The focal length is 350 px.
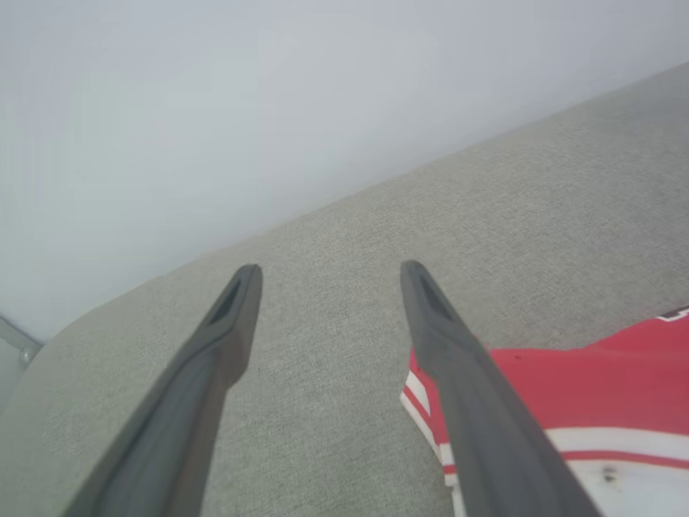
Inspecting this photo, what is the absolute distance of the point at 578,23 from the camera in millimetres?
514

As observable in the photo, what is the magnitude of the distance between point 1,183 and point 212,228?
0.286 metres

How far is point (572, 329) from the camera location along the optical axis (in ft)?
0.704

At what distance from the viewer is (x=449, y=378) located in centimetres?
7.4

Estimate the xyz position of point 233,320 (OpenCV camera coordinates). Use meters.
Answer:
(-0.027, 0.015, 0.086)

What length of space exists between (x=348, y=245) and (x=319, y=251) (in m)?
0.031

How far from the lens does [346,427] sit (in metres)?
0.215

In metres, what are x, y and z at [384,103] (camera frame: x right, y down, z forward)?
(0.061, -0.235, 0.522)

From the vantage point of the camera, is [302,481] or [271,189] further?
[271,189]

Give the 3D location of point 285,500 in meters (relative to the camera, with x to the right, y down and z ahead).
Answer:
(-0.033, 0.134, 0.196)

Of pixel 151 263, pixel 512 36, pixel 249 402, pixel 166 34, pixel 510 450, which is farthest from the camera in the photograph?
pixel 151 263

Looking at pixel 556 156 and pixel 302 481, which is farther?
pixel 556 156

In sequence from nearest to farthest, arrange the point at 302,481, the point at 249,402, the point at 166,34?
the point at 302,481 < the point at 249,402 < the point at 166,34

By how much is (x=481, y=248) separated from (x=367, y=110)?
1.084ft

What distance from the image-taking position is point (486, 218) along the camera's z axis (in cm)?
31.0

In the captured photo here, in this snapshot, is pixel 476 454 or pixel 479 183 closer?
pixel 476 454

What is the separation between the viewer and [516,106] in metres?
0.574

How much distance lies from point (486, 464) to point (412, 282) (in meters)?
0.046

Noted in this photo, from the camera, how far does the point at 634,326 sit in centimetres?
20.0

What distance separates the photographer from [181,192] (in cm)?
53.6

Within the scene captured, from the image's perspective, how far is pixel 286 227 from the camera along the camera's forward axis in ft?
1.403

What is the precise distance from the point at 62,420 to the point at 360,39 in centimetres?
53.8

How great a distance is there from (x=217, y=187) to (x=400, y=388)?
44.1 centimetres
